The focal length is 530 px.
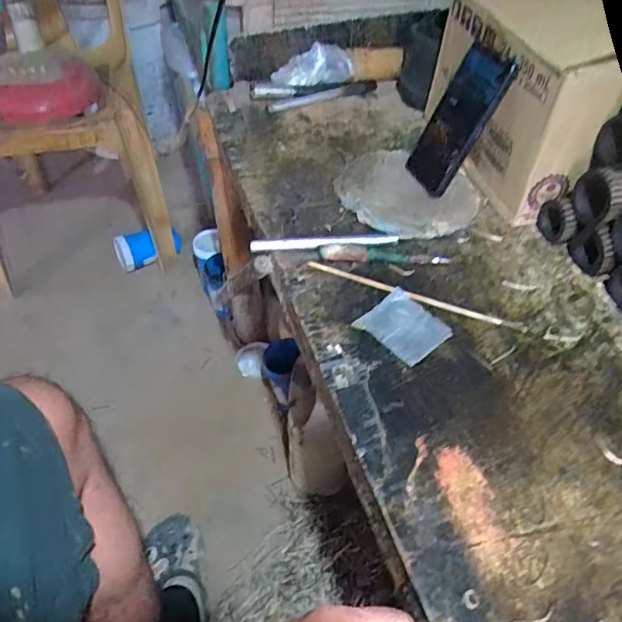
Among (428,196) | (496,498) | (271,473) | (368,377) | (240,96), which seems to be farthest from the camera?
(271,473)

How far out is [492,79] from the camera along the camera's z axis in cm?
56.9

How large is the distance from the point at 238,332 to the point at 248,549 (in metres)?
0.446

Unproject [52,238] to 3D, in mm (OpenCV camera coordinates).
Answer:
(-748, -209, 1527)

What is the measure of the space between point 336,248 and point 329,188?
0.396 ft

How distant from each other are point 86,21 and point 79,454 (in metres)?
1.279

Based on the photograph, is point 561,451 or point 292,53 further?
point 292,53

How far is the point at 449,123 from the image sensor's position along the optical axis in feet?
2.043

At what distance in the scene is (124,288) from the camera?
127.6 centimetres

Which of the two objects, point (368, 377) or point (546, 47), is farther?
point (546, 47)

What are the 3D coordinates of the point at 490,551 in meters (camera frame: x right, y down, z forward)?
(0.126, 0.169, 0.370)

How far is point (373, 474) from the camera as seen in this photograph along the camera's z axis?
40.7 centimetres

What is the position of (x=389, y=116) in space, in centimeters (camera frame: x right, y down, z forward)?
(11.7, -28.9, 78.7)

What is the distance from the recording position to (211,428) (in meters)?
1.026

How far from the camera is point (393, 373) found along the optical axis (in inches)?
18.62

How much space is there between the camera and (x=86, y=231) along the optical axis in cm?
155.3

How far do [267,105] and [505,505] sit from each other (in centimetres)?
62.5

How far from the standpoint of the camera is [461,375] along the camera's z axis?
1.556ft

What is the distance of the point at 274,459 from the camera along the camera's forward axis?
981 mm

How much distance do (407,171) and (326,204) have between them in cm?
11.6

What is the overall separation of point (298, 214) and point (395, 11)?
0.476 metres

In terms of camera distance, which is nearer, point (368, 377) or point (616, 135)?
point (368, 377)

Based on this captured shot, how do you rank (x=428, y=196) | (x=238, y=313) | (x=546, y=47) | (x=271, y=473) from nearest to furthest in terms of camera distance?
(x=546, y=47) < (x=428, y=196) < (x=271, y=473) < (x=238, y=313)
